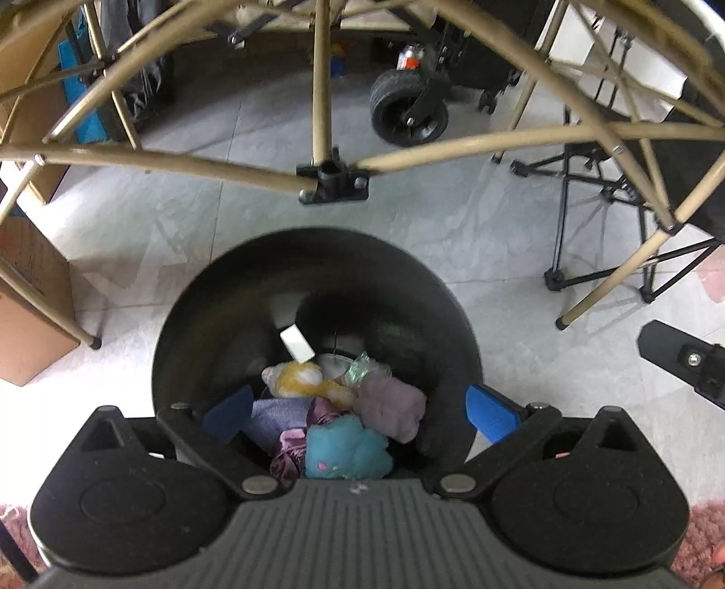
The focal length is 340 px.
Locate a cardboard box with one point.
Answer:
(27,312)

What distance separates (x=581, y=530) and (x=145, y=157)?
0.824ft

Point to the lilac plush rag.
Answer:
[390, 403]

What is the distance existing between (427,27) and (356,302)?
0.568 m

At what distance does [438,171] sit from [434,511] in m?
0.725

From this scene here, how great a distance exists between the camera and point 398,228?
60.4 cm

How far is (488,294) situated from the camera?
561mm

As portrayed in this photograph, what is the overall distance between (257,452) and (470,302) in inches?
15.86

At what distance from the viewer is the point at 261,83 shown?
811 millimetres

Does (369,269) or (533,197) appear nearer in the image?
(369,269)

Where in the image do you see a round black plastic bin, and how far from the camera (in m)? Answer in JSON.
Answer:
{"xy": [408, 290], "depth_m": 0.272}

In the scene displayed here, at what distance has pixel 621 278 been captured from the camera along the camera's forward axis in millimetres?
378

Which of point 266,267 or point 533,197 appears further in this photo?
point 533,197

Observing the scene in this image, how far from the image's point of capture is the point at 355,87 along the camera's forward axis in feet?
2.674

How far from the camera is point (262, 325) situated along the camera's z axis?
34.1cm

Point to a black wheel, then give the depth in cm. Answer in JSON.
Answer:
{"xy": [408, 113], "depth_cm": 61.2}

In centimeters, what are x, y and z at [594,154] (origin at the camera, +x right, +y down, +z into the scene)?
(57.3, -36.4, 62.3)

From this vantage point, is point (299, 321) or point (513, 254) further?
point (513, 254)

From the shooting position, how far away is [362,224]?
601mm

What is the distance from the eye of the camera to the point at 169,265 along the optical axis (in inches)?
20.98

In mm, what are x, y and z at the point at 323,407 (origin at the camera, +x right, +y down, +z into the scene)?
(-38, 107, 335)
